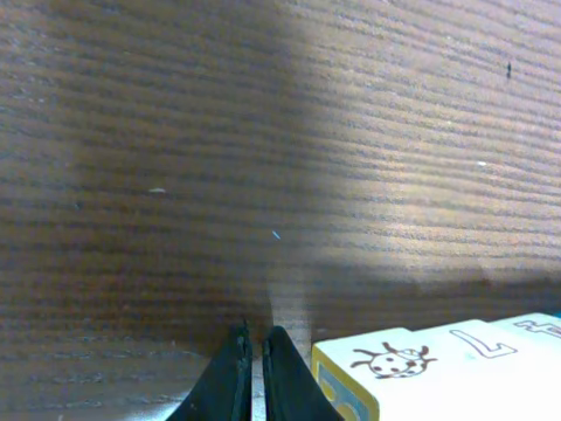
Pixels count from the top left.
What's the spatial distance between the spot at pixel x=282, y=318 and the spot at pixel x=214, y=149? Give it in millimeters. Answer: 48 millimeters
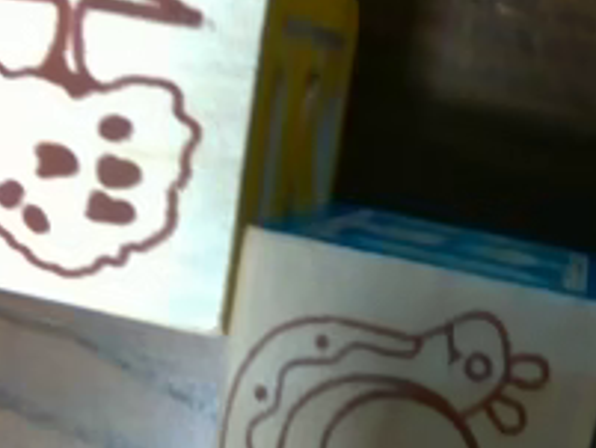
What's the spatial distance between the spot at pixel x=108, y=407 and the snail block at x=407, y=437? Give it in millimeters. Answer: 53 millimeters
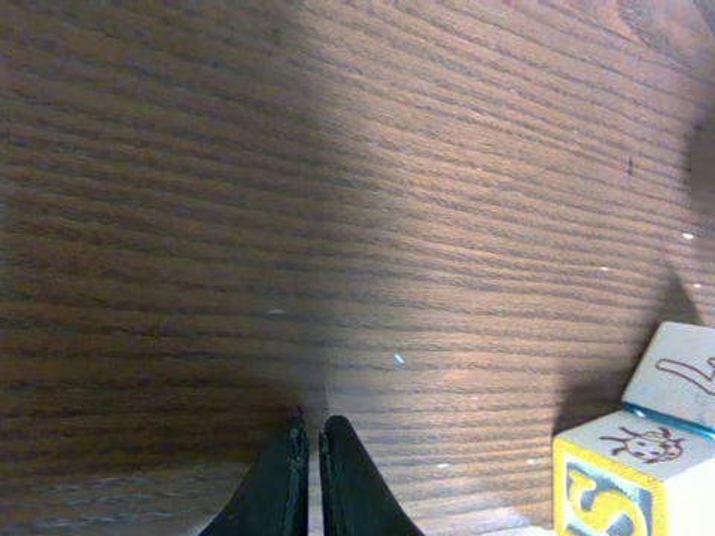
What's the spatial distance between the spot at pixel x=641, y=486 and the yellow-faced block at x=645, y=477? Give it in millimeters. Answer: 3 millimeters
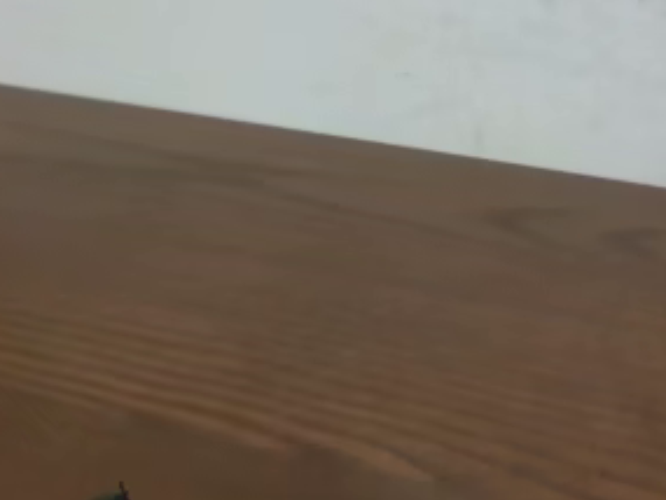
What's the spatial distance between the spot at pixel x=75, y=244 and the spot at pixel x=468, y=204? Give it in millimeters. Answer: 260 millimeters
